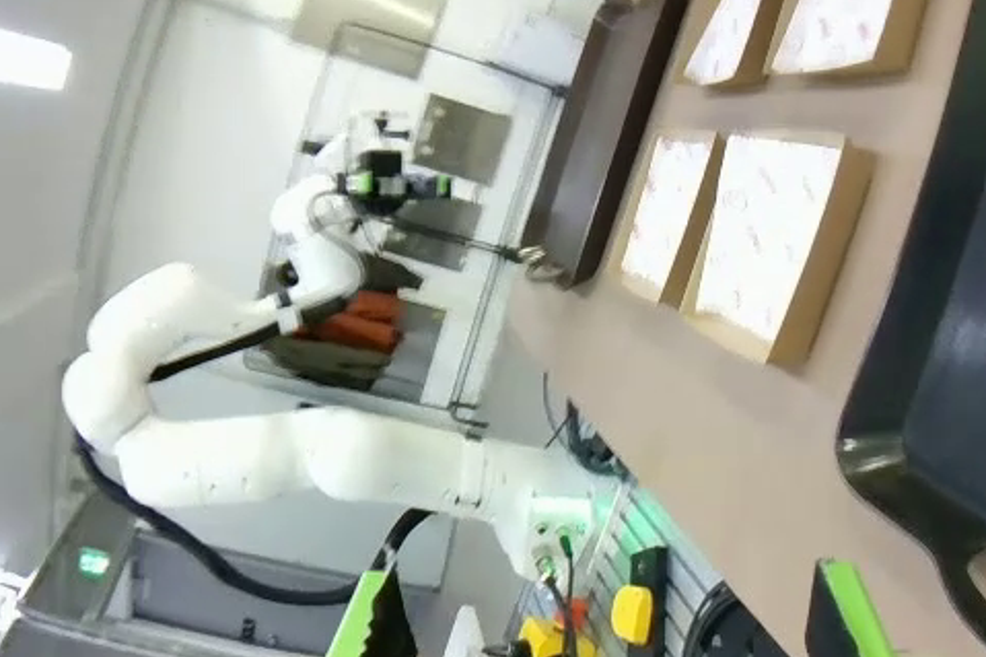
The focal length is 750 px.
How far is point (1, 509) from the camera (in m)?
2.791
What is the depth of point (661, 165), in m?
0.649
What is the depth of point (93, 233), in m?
3.321
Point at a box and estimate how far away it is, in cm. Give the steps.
Position in the image: (791, 190)
Opposite edges: (743, 355), (805, 135)
Span in pixels = √((805 - 743)² + (355 - 135)²) = 229 px
Physical span ≈ 15.1 cm
Distance = focal length · physical span / span in pixels = 750 · 15.1 / 229 = 49.5 cm
